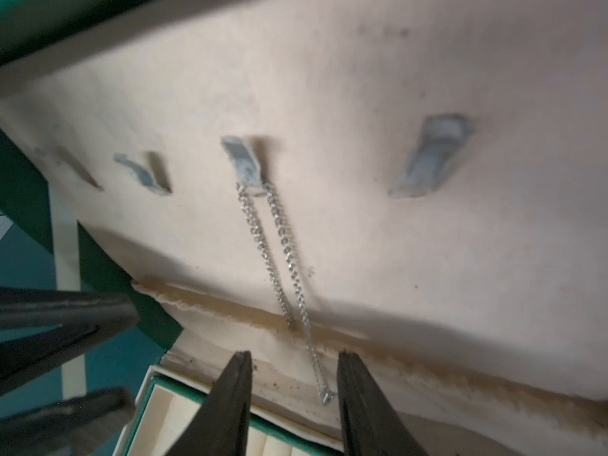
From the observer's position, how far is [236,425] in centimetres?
7.7

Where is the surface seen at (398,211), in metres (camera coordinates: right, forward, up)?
(0.024, 0.066, 0.004)

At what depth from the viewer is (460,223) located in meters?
0.064

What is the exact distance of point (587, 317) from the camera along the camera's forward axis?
0.070m

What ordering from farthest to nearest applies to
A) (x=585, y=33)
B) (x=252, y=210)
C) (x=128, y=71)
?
(x=252, y=210), (x=128, y=71), (x=585, y=33)

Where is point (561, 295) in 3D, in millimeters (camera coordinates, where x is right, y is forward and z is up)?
(65, 69, -16)

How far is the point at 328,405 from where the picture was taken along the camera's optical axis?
0.445 ft

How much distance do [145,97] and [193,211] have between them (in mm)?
39

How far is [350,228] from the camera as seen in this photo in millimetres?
77

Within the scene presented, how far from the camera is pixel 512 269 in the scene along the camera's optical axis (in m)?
0.068

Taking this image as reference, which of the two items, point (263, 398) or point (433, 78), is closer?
point (433, 78)

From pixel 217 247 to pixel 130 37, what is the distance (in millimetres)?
71

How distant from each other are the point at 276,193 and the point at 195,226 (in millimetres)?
43

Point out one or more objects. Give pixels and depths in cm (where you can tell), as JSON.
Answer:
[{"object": "silver jewelry chain", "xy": [292, 268]}, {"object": "lid hook", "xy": [243, 167], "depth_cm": 7.3}]

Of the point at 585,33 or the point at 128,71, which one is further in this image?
the point at 128,71

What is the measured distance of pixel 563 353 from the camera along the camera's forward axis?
0.082 meters

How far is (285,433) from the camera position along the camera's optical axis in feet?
0.441

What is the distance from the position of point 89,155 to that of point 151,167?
0.029m
